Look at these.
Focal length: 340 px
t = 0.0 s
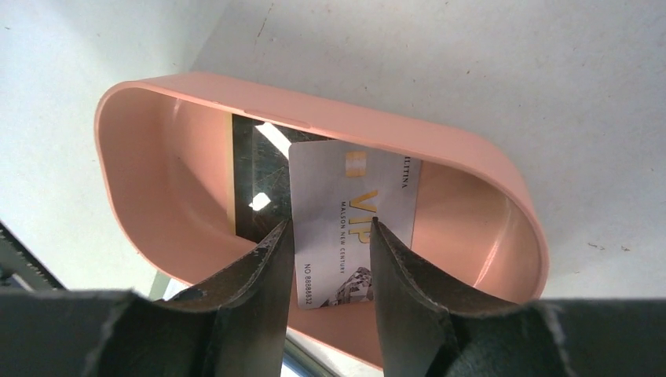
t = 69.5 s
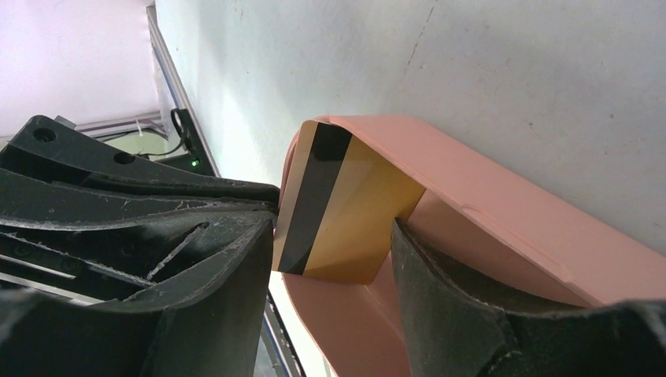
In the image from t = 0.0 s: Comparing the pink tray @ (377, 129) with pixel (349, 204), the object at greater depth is pixel (349, 204).
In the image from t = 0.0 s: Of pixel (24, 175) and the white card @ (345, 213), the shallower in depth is the white card @ (345, 213).
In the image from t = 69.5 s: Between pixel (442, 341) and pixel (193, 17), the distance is 404mm.
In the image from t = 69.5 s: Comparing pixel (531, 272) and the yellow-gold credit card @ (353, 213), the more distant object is the yellow-gold credit card @ (353, 213).
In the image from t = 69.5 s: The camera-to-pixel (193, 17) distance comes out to 365mm.
